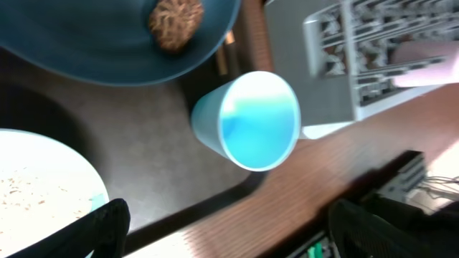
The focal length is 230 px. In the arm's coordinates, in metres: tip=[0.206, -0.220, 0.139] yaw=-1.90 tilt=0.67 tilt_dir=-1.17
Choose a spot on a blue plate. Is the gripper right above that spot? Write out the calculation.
Blue plate: at (84, 39)
Spot straight below the gripper: (152, 159)
Error right in the image ~ -0.055 m
Error up in the image ~ 0.104 m
Image right, in the arm's axes = (cos(yaw), sin(yaw)) = (cos(-1.90), sin(-1.90)) = (-0.323, -0.946)
Image up, in the arm's axes = (-sin(yaw), cos(yaw)) = (0.946, -0.323)
Move = error right * image right + error up * image up = -0.055 * (-0.323, -0.946) + 0.104 * (0.946, -0.323) = (0.116, 0.018) m
Goal = tip + move = (0.206, -0.220) + (0.116, 0.018) = (0.322, -0.202) m
Distance to move = sqrt(0.116**2 + 0.018**2) = 0.117 m
Lined up (within 0.02 m)? 0.117 >= 0.02, so no
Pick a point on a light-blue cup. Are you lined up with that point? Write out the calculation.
Light-blue cup: at (246, 125)
Spot straight below the gripper: (152, 159)
Error right in the image ~ 0.089 m
Error up in the image ~ 0.034 m
Image right, in the arm's axes = (cos(yaw), sin(yaw)) = (cos(-1.90), sin(-1.90)) = (-0.323, -0.946)
Image up, in the arm's axes = (-sin(yaw), cos(yaw)) = (0.946, -0.323)
Move = error right * image right + error up * image up = 0.089 * (-0.323, -0.946) + 0.034 * (0.946, -0.323) = (0.003, -0.095) m
Goal = tip + move = (0.206, -0.220) + (0.003, -0.095) = (0.209, -0.315) m
Distance to move = sqrt(0.003**2 + (-0.095)**2) = 0.095 m
Lined up (within 0.02 m)? 0.095 >= 0.02, so no
